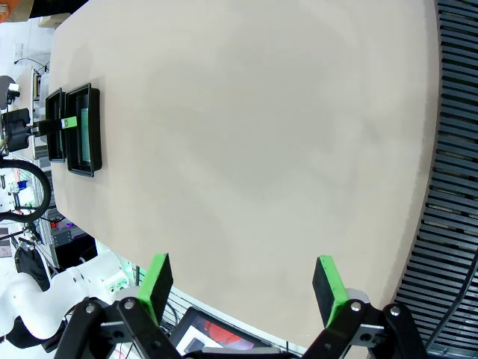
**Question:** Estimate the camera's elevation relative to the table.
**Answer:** Roughly 268 mm.

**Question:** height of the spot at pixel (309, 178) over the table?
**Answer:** Roughly 0 mm.

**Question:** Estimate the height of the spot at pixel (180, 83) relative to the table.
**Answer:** Roughly 0 mm.

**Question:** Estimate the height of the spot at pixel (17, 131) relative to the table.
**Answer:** Roughly 159 mm.

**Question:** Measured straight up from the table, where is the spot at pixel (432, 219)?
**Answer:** Roughly 22 mm.

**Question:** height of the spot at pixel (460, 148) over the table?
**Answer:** Roughly 22 mm.

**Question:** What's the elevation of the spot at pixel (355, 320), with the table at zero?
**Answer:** Roughly 188 mm.

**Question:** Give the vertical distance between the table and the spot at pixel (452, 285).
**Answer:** Roughly 21 mm.

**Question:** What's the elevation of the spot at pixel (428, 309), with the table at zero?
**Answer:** Roughly 19 mm.

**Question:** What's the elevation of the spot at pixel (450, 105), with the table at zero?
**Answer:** Roughly 22 mm.

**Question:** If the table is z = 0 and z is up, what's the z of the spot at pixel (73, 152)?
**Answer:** Roughly 16 mm.

